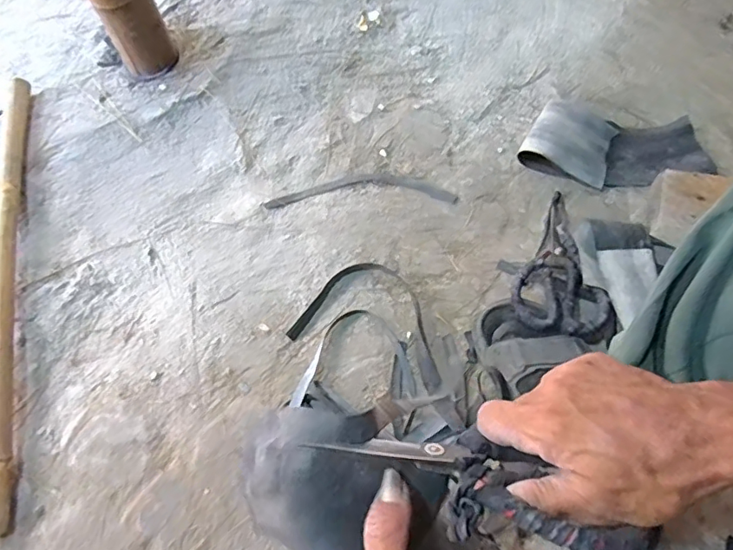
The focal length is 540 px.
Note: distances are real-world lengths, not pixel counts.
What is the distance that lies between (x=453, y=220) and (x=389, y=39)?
361mm

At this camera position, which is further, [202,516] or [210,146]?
[210,146]

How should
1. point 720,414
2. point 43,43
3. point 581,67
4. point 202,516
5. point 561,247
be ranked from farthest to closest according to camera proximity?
point 43,43 → point 581,67 → point 561,247 → point 202,516 → point 720,414

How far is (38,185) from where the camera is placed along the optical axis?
824 millimetres

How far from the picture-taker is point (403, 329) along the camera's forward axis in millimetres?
681

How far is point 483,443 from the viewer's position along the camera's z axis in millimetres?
334

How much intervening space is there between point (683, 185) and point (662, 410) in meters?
0.489

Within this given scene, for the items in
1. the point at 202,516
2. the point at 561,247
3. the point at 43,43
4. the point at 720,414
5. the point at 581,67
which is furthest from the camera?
the point at 43,43

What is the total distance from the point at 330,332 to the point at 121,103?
20.11 inches

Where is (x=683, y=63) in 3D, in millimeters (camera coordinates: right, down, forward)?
(477, -317, 815)

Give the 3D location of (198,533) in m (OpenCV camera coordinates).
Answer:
(-0.189, 0.290, 0.610)

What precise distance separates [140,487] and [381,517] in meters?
0.438

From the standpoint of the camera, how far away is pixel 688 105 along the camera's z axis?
780 mm

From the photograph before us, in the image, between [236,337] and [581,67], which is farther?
[581,67]

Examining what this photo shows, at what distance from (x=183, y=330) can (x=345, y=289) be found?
0.721ft

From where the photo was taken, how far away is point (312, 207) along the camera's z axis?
0.777 meters

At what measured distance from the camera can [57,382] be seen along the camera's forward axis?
71.9cm

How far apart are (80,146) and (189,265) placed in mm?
281

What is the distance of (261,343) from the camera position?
69.4 centimetres

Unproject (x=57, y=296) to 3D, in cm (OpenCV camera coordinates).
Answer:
(-43.2, 3.0, 75.9)

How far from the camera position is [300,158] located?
816mm

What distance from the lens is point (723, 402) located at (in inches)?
11.31

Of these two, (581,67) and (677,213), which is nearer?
(677,213)
